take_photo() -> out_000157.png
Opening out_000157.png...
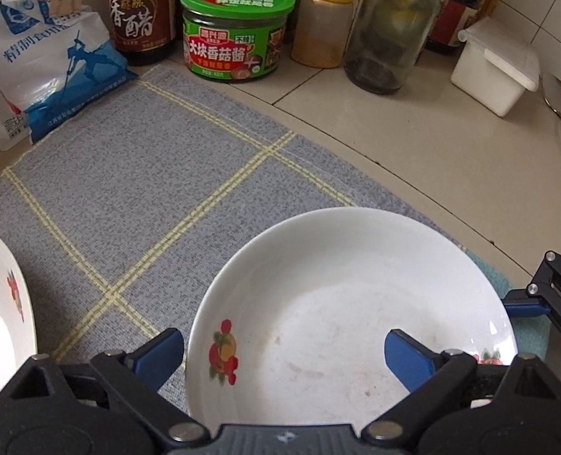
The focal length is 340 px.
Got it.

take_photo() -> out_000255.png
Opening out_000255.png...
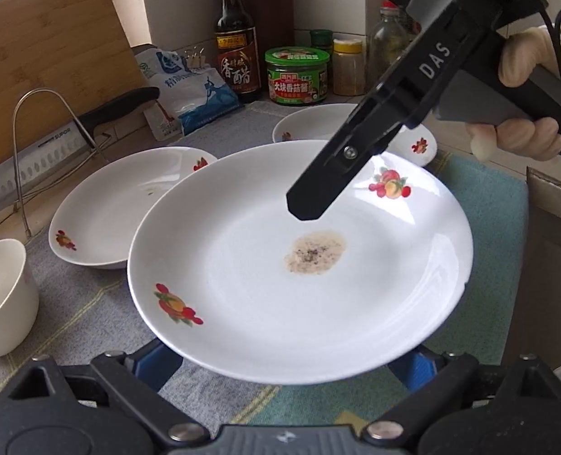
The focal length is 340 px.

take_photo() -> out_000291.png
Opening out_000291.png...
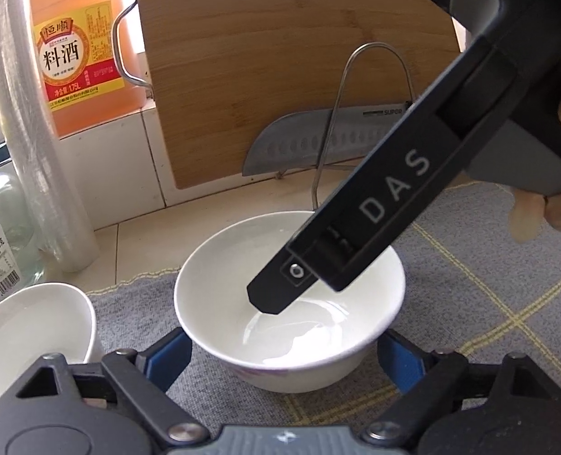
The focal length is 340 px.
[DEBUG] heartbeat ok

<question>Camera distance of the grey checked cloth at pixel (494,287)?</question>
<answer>Close to 205 mm.</answer>
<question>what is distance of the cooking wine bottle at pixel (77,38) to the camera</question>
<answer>Looks like 236 mm.</answer>
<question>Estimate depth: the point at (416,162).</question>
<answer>Somewhere near 71 mm.</answer>
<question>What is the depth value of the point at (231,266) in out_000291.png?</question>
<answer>It's roughly 192 mm from the lens.</answer>
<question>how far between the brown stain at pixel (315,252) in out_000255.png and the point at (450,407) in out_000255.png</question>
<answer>roughly 128 mm</answer>
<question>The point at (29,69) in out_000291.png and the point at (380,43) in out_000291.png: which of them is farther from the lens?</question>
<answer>The point at (380,43) in out_000291.png, it's more distant.</answer>
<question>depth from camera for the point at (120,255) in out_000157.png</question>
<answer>It's about 188 mm away.</answer>
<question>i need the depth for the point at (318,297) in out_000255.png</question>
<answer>Around 165 mm.</answer>
